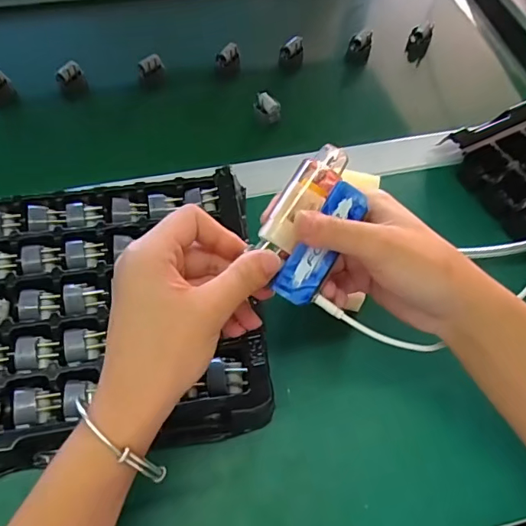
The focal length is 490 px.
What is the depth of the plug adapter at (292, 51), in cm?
55.6
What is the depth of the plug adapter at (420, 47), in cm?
58.3
